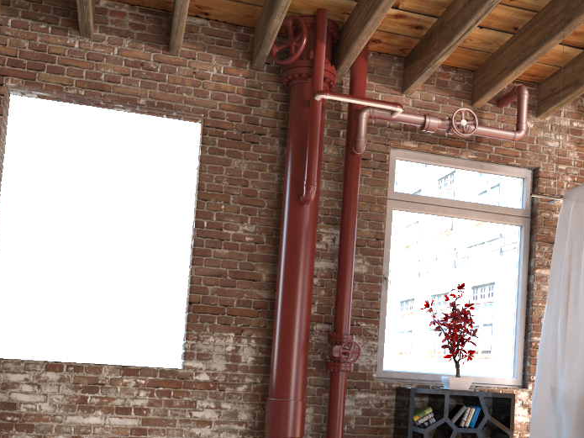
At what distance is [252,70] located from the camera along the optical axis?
5623mm

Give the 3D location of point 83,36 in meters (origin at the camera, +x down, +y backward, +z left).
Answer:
(-1.22, -5.38, 1.41)

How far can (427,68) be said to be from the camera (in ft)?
17.7

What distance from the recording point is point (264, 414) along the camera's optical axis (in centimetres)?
519

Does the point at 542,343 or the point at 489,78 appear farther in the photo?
the point at 489,78

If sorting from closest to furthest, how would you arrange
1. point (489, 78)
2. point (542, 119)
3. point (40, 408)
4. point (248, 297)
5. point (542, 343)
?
point (542, 343) → point (40, 408) → point (248, 297) → point (489, 78) → point (542, 119)

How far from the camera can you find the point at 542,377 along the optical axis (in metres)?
4.28

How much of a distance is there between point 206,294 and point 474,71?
2761mm

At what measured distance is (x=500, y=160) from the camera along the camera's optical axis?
5955 mm

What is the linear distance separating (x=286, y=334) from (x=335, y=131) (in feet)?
5.29

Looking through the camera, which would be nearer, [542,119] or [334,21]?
[334,21]

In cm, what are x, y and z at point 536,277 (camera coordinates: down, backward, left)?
(46, -584, -197)

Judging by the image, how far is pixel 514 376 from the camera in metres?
5.75

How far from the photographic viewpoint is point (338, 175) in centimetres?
562

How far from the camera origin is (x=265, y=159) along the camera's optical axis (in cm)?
552

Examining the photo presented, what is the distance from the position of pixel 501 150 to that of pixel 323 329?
206cm

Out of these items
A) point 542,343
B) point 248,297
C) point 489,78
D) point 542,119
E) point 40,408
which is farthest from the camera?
point 542,119

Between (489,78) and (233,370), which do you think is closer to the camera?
(233,370)

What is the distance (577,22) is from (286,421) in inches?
124

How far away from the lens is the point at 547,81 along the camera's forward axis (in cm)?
599

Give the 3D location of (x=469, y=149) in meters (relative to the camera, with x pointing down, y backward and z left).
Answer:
(-0.55, -5.90, -1.40)

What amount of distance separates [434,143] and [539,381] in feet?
7.32

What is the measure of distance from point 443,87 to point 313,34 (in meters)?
1.19
